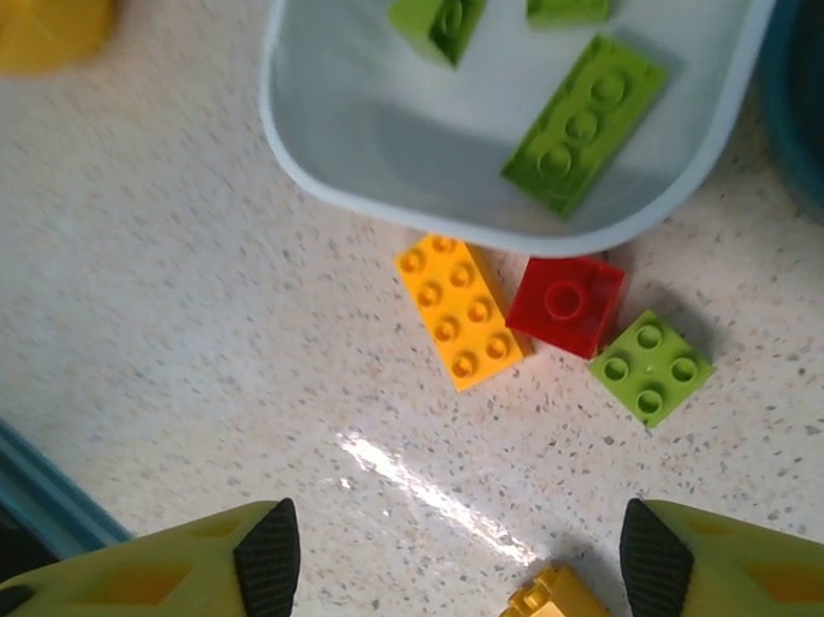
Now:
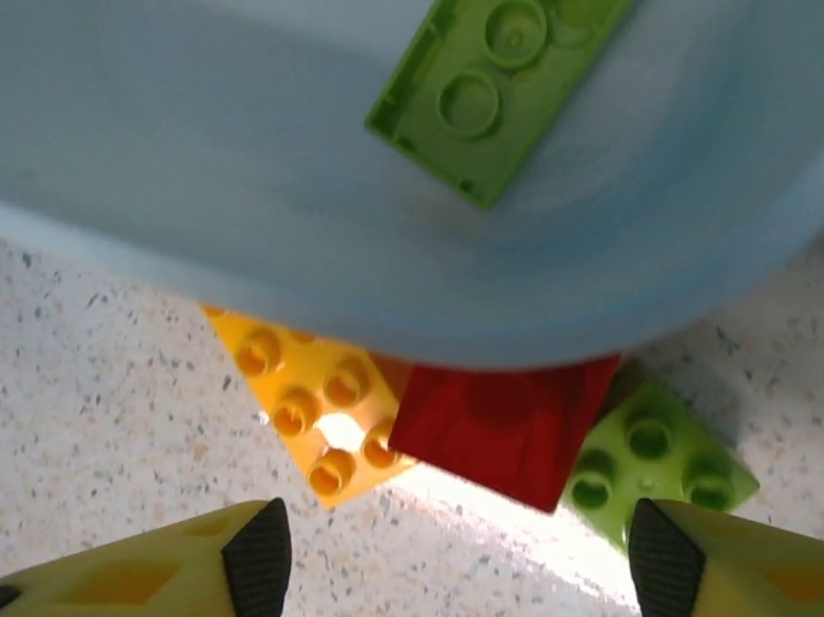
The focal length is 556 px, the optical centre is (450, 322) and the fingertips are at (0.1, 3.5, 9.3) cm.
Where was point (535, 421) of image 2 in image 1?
[581, 310]
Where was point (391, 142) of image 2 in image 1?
[513, 182]
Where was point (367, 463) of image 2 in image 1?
[487, 357]
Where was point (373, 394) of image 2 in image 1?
[492, 318]
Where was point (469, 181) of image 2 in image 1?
[554, 200]
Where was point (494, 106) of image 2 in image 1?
[568, 164]
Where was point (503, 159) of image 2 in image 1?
[573, 190]
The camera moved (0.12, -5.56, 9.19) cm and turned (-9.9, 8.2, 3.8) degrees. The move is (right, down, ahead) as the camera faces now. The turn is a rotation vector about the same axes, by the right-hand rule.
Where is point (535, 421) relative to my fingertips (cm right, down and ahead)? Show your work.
Match in image 1: (581, 310)
Lens distortion: small
Without the rotation = (581, 310) rotated by (9.9, -8.2, -3.8) degrees = (497, 208)
Shift in y = 208 − 421 = -213 px
Pixels from centre = 208 − 322 = -114 px
Depth = (focal length × move down − pixels from centre × move ahead) ÷ shift = (556 × (-5.56) − (-114) × 9.19) ÷ (-213) = (-3091.36 − (-1047.66)) ÷ (-213) = -2043.7 ÷ (-213) = 9.6 cm
Right of the camera = (x − centre x) × depth ÷ focal length = (535 − 450) × 9.6 ÷ 556 = 1.5 cm
Down from the camera = (y − centre y) × depth ÷ focal length = (421 − 322) × 9.6 ÷ 556 = 1.7 cm
From the fingertips = (right, down, depth) − fingertips = (1.5, 1.7, 9.6) − (0.1, 3.5, 9.3) = (1.4, -1.8, 0.3) cm
Is that point where the fingertips would close? maybe
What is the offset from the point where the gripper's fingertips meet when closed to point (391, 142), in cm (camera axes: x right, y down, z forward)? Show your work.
Match in image 1: (513, 182)
Lens distortion: small
Without the rotation = (513, 182) rotated by (9.9, -8.2, -3.8) degrees = (421, 73)
Shift in y = 73 − 142 = -69 px
Pixels from centre = 73 − 322 = -249 px
Depth = (focal length × move down − pixels from centre × move ahead) ÷ shift = (556 × (-5.56) − (-249) × 9.19) ÷ (-69) = (-3091.36 − (-2288.31)) ÷ (-69) = -803.05 ÷ (-69) = 11.6 cm
Right of the camera = (x − centre x) × depth ÷ focal length = (391 − 450) × 11.6 ÷ 556 = -1.2 cm
Down from the camera = (y − centre y) × depth ÷ focal length = (142 − 322) × 11.6 ÷ 556 = -3.8 cm
From the fingertips = (right, down, depth) − fingertips = (-1.2, -3.8, 11.6) − (0.1, 3.5, 9.3) = (-1.3, -7.3, 2.3) cm
Is that point where the fingertips would close? no
